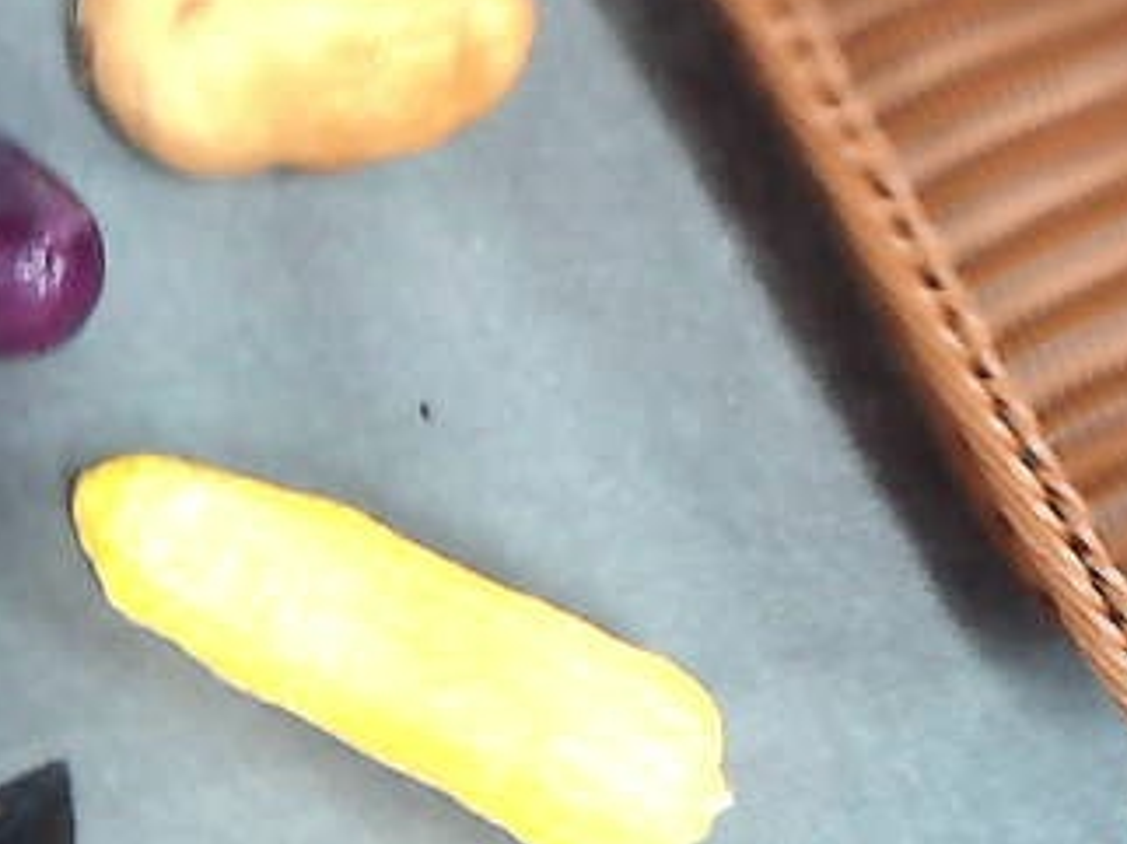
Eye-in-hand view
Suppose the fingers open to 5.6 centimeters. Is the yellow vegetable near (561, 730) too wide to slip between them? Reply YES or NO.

NO

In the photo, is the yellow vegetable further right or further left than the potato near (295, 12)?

right

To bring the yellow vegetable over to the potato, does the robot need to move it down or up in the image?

up

